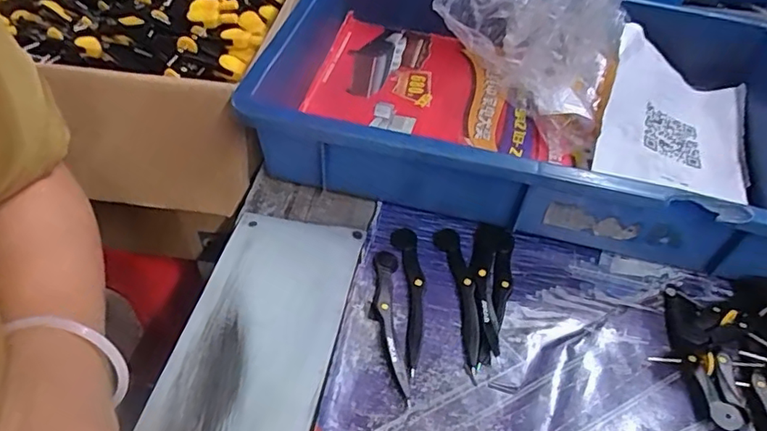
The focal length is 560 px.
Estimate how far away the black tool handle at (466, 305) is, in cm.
39.1
